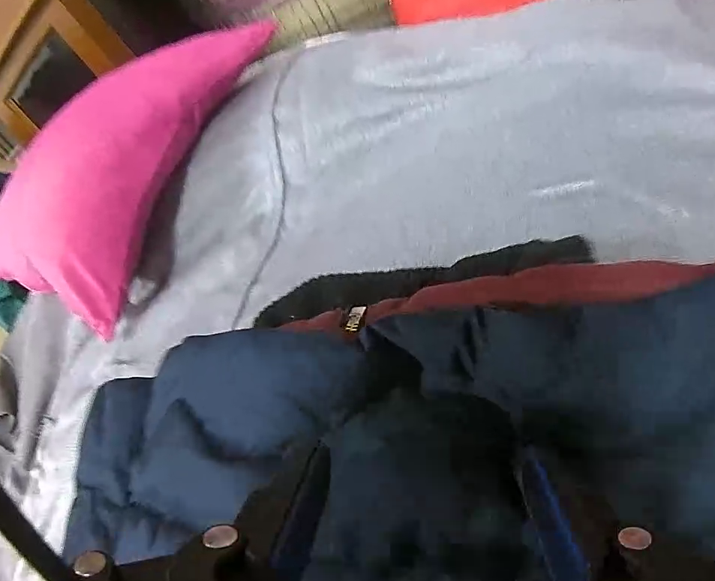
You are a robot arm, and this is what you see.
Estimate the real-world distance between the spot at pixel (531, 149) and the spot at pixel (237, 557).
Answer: Around 30 cm, point to point.
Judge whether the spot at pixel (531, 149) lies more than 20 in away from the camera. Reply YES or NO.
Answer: NO
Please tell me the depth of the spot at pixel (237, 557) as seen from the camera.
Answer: Maybe 7 cm.
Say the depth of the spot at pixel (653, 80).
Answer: Maybe 26 cm.
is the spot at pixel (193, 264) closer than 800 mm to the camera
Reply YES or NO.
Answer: YES
